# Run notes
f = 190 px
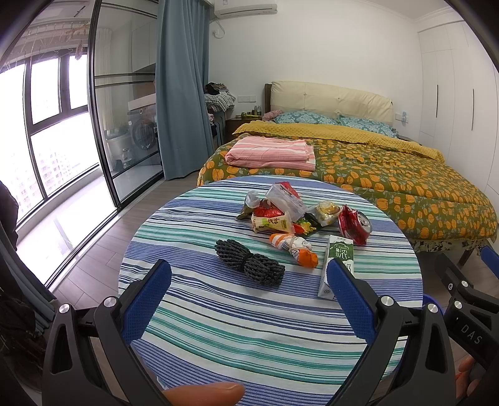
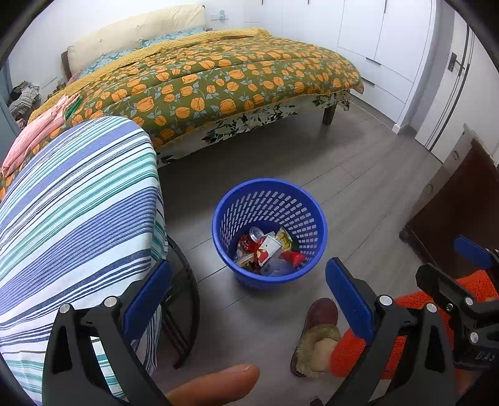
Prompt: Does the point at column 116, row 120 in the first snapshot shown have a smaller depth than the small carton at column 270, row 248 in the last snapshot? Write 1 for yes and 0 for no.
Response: 0

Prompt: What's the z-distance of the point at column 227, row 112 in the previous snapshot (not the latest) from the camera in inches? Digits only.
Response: 91.6

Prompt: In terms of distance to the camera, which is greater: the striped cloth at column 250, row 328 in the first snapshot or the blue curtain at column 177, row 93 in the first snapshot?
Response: blue curtain

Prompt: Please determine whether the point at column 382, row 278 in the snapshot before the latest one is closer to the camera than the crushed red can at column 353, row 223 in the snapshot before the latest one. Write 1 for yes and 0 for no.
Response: 1

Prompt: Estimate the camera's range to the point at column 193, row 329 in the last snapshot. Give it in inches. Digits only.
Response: 18.8

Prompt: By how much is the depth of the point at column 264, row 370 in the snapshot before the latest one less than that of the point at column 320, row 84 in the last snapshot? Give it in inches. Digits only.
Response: 18.2

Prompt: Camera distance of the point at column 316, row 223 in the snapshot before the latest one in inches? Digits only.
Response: 16.3

